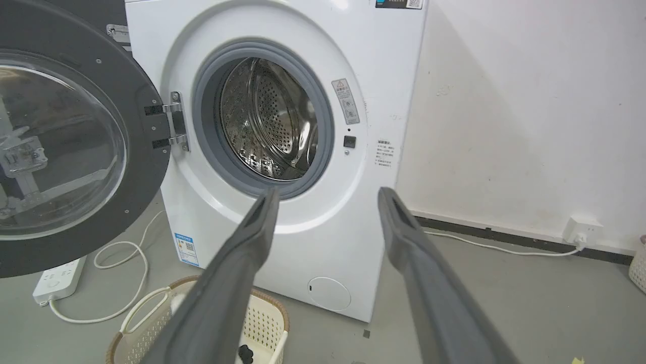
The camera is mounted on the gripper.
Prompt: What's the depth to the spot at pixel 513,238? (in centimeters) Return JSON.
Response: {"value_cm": 94.1}

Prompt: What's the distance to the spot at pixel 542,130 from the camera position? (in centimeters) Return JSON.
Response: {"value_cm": 78.1}

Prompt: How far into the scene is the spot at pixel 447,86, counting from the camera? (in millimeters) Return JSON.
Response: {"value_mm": 818}

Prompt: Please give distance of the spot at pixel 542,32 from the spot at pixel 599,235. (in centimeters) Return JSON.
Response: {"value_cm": 72.3}

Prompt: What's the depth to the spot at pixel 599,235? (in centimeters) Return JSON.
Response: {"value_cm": 82.4}

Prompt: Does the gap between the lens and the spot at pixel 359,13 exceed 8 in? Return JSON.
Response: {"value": true}

